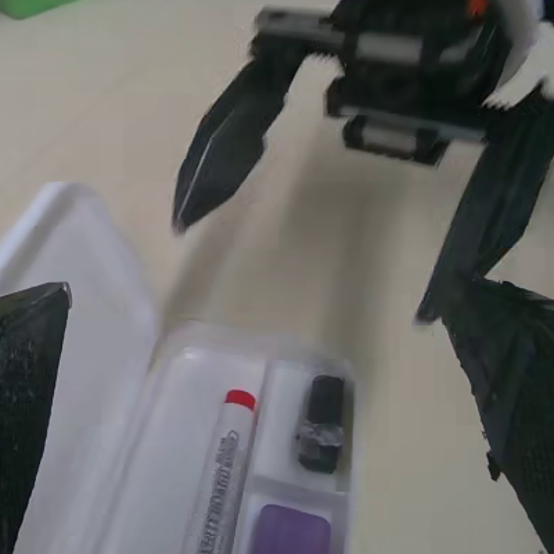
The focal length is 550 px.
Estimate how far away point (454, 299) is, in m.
0.092
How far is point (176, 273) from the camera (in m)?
0.294
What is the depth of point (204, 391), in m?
0.244
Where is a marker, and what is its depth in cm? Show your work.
Location: (207, 546)
Edges: (200, 483), (241, 491)
Size in pixels = sqrt((241 - 200)**2 + (491 - 483)**2) = 42 px
True size ~ 1.6 cm
Depth = focal length * true size / size in pixels = 550 * 1.6 / 42 = 21.0 cm
